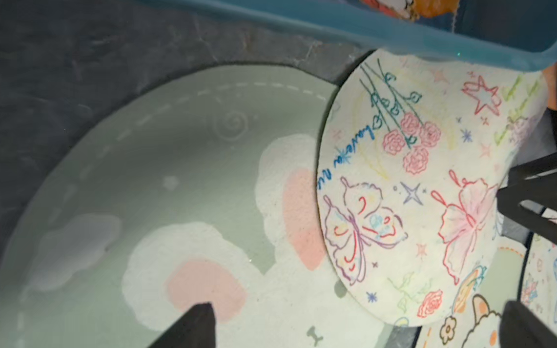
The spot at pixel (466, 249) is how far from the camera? 21.8 centimetres or so.
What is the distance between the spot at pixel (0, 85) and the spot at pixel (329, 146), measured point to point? Just about 12.2 centimetres.
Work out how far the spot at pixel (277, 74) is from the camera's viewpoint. It's roughly 15.3 centimetres from the lens.
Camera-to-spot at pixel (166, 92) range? Roughly 13.7 centimetres.
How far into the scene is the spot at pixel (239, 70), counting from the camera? Its depth is about 14.7 centimetres.
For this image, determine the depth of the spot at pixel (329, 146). 16.8 centimetres or so.
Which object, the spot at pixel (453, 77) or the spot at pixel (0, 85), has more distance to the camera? The spot at pixel (453, 77), it's more distant.
